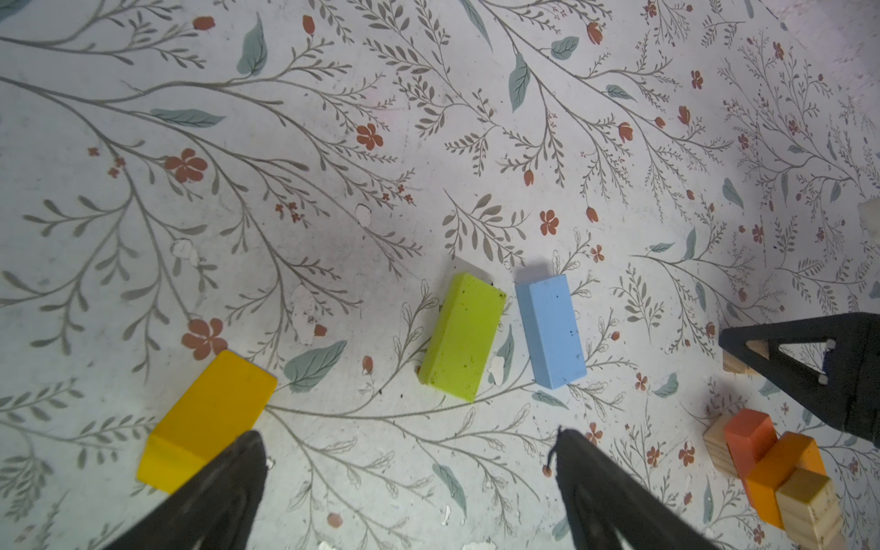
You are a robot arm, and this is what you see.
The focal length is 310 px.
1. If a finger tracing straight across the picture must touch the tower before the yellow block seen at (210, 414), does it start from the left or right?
right
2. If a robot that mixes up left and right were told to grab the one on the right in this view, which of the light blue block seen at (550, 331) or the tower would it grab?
the light blue block
